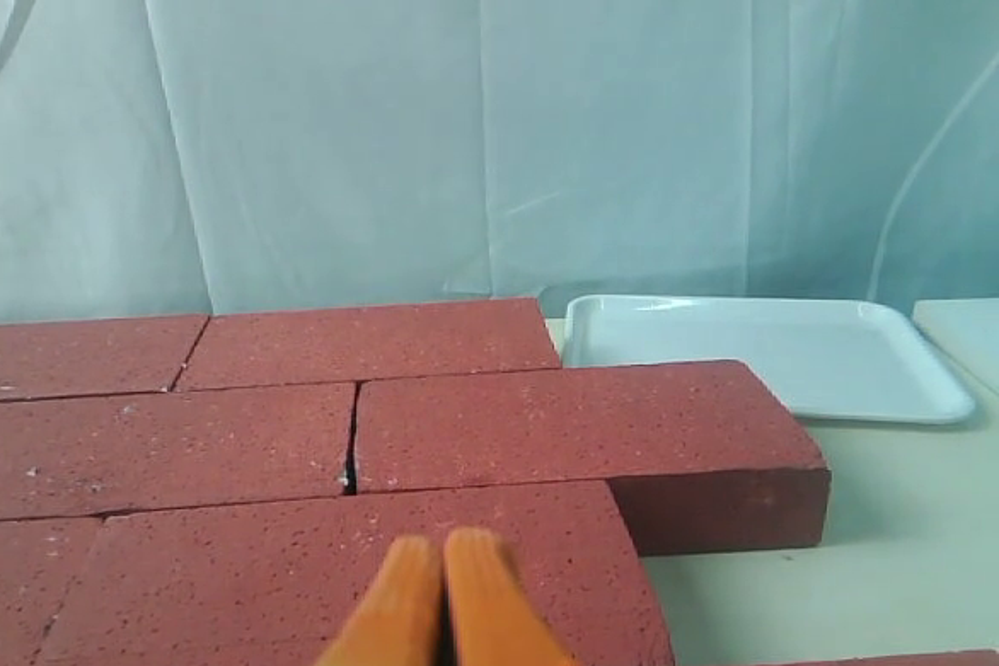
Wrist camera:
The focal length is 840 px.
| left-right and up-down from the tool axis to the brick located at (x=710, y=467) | right 13.1 cm / down 11.7 cm |
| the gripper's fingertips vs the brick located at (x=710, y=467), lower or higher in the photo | lower |
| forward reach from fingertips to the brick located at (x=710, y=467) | 27.0 cm |
